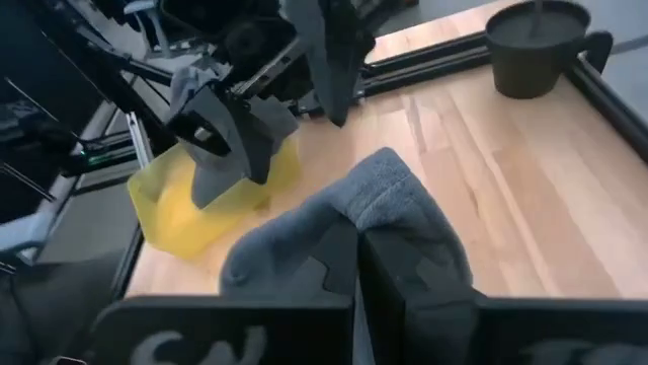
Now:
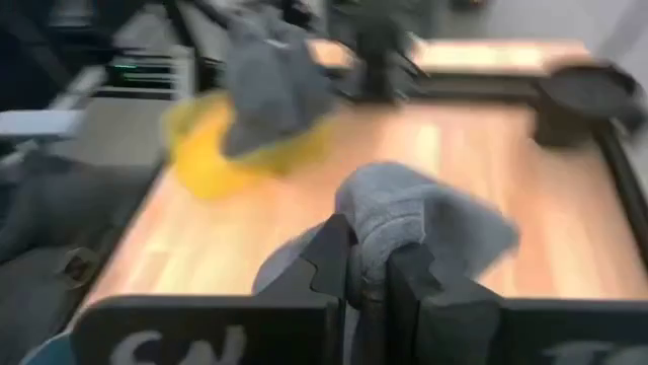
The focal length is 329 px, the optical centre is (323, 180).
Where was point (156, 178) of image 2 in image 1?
[139, 251]
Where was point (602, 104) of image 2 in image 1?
[557, 38]
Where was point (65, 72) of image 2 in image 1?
[36, 181]
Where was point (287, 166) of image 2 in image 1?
[268, 199]
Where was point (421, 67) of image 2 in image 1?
[372, 64]
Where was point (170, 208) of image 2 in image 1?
[158, 279]
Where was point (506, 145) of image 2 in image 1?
[479, 109]
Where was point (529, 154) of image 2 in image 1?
[503, 110]
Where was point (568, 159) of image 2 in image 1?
[544, 103]
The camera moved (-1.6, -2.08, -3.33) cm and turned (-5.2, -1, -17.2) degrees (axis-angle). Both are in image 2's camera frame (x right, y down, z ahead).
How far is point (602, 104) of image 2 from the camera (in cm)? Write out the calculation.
Same point in image 1: (557, 38)
Lens distortion: small
Without the rotation = (557, 38) rotated by (5.2, 1, 17.2) degrees = (612, 81)
Disparity in y = 81 - 104 = -23 px
Pixels from centre = 81 - 180 = -99 px
Depth = (focal length * move down - pixels from centre * move ahead) / disparity = (329 * (-2.08) - (-99) * (-3.33)) / (-23) = (-684.32 - 329.67) / (-23) = -1013.99 / (-23) = 44.1 cm
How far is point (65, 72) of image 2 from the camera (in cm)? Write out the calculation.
Same point in image 1: (36, 181)
Lens distortion: small
Without the rotation = (36, 181) rotated by (5.2, 1, 17.2) degrees = (58, 67)
Disparity in x = 58 - 65 = -7 px, too small to triangulate
Depth: about 234.4 cm
